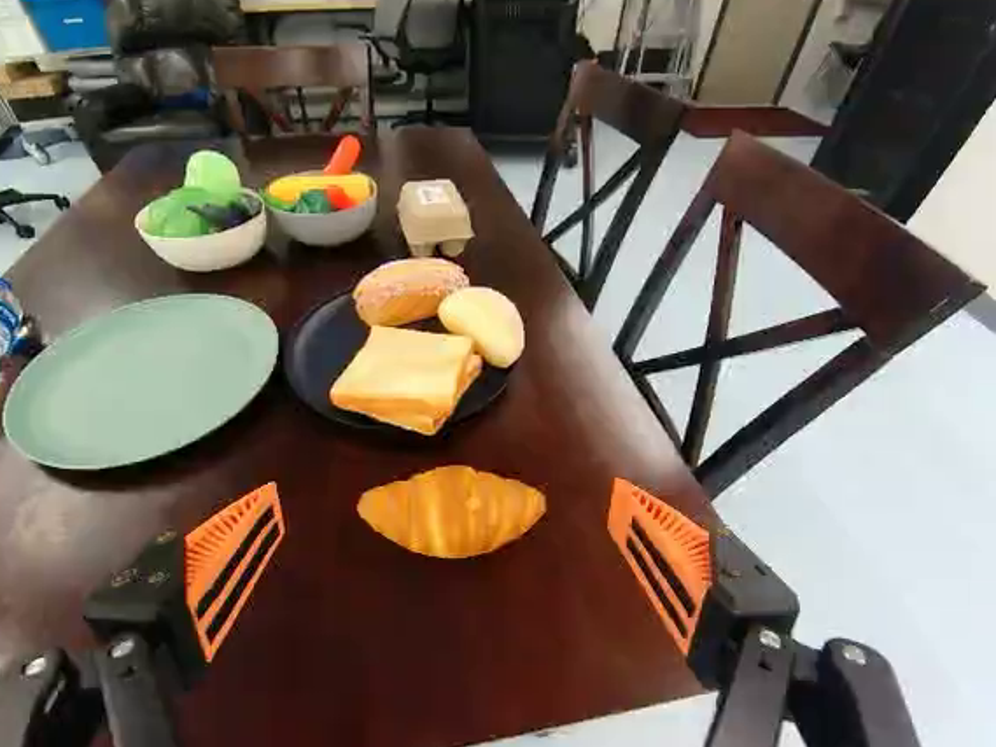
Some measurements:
Q1. To pick up the long bun, how wide is it across?
(1) 13 cm
(2) 38 cm
(3) 22 cm
(4) 7 cm
A1. 4

Q2. the pale round roll or the golden croissant nearer to camera
(1) the golden croissant
(2) the pale round roll
A2. 1

Q3. I'm curious how long the golden croissant is.
(1) 14 cm
(2) 29 cm
A3. 1

Q4. Give the depth of the flat green plate at (139,383) relative to the camera.
(1) 42 cm
(2) 7 cm
(3) 13 cm
(4) 24 cm
A4. 1

Q5. Who's farther from the camera here, the black plate at (301,373) or the small cardboard carton?
(1) the small cardboard carton
(2) the black plate
A5. 1

Q6. From the camera, how far is the sandwich?
(1) 19 cm
(2) 77 cm
(3) 38 cm
(4) 9 cm
A6. 3

